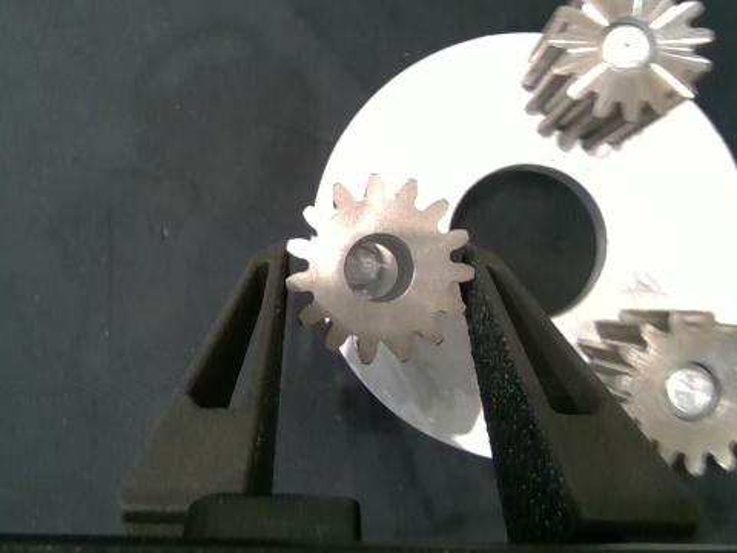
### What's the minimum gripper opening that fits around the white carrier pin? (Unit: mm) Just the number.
13

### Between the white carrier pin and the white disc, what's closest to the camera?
white carrier pin

